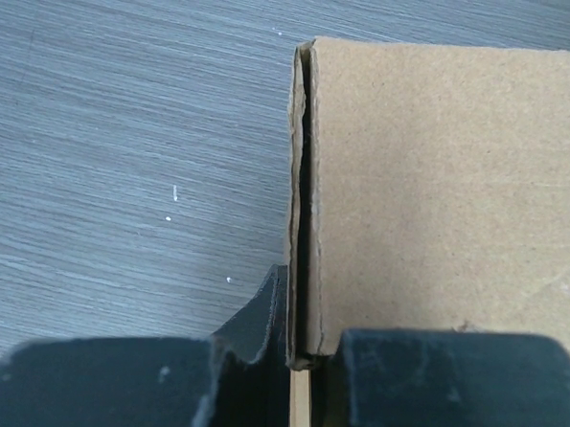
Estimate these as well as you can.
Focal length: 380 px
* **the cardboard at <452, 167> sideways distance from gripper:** 0.028 m to the right
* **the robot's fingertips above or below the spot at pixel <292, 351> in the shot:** above
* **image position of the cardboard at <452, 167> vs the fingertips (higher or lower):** higher
